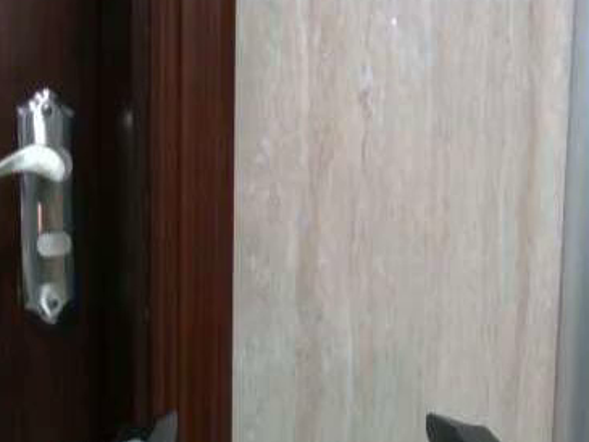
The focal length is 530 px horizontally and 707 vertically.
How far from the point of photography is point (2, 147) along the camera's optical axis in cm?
41.9

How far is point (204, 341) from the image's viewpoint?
40.0 centimetres

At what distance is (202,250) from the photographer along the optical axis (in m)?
0.398

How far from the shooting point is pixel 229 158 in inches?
15.99

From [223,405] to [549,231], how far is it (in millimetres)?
475

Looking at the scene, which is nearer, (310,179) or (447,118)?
(310,179)

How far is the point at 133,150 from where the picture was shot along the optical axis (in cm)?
40.6

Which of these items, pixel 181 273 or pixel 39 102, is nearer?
pixel 181 273

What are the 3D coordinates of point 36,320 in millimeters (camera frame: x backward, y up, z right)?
(-435, -63, -220)

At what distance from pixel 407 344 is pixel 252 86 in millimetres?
258

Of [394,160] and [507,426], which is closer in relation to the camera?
[394,160]

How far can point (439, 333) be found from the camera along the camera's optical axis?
57.0 cm

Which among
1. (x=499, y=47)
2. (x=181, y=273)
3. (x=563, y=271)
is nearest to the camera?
(x=181, y=273)

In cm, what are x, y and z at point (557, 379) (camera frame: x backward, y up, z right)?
(-69.1, -15.7, 34.4)

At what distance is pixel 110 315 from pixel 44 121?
13.2 centimetres

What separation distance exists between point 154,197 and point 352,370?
23.3 centimetres

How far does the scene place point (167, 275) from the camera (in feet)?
1.276

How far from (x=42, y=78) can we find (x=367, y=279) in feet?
1.049

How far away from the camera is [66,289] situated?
1.452 feet

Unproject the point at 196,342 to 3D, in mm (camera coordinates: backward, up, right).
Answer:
(-397, -70, -76)

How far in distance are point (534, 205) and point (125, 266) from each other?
497mm

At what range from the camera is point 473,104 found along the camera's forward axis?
0.588 metres

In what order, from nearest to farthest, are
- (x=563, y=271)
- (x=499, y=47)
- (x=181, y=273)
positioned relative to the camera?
(x=181, y=273), (x=499, y=47), (x=563, y=271)
